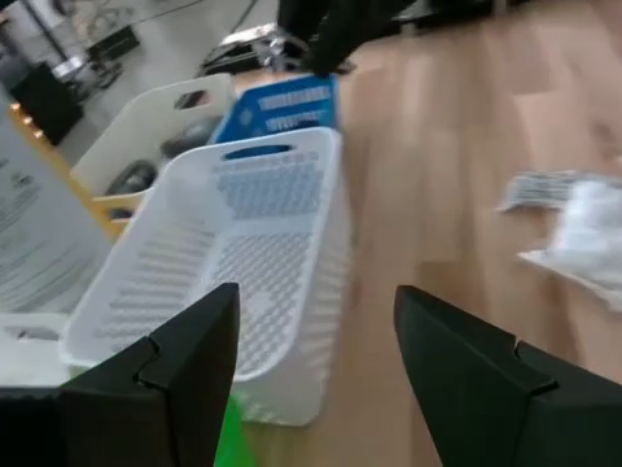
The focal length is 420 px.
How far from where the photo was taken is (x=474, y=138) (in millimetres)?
390

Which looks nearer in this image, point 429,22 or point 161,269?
point 161,269

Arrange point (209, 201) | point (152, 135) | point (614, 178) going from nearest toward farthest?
point (614, 178) < point (209, 201) < point (152, 135)

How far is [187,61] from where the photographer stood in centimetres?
358.5

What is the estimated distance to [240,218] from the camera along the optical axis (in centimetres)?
38.6

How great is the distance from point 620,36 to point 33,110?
3848 millimetres

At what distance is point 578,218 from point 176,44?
4.33 meters

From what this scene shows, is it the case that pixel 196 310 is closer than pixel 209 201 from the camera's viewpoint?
Yes

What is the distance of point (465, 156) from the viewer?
1.235 ft

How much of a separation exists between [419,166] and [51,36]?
16.193ft

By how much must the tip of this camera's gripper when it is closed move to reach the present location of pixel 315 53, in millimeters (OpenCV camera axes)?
(0, -94, 64)

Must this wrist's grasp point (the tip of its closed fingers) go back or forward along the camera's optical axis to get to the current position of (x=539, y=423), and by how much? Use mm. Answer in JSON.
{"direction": "back", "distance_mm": 52}

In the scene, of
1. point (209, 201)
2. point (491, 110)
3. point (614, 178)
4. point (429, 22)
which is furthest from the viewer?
point (429, 22)

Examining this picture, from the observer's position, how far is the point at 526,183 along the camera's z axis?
315mm

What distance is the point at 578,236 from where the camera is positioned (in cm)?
25.5

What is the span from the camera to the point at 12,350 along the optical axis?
1.019 feet

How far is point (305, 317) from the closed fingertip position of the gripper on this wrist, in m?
0.10

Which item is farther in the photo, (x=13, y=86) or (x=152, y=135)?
(x=13, y=86)

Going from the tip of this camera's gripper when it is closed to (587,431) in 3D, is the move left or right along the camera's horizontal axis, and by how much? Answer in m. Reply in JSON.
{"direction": "right", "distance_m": 0.030}

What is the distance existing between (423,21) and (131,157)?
1.386 ft

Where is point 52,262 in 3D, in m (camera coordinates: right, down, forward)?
(-0.175, 0.020, 0.269)

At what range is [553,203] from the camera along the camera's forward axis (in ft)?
1.00

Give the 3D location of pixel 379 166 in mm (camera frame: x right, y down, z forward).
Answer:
(63, -63, 401)

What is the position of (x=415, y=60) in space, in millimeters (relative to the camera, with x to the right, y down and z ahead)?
(127, -213, 526)

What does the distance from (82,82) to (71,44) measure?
620mm

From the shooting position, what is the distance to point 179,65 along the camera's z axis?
3.57 meters

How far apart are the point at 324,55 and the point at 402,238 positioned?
18.7cm
